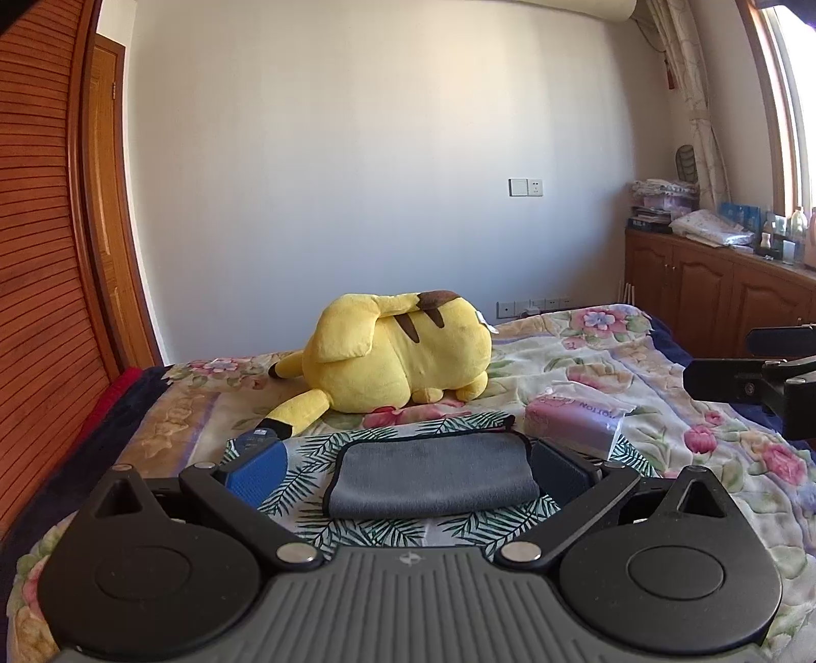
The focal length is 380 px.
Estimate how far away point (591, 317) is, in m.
1.059
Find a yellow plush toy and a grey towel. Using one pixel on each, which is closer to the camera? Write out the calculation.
Yellow plush toy: pixel (372, 353), depth ≈ 72.4 cm
Grey towel: pixel (477, 470), depth ≈ 52.8 cm
Comparison: 52.8 < 72.4
Closer to the camera: grey towel
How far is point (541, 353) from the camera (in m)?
0.939
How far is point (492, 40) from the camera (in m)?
1.330
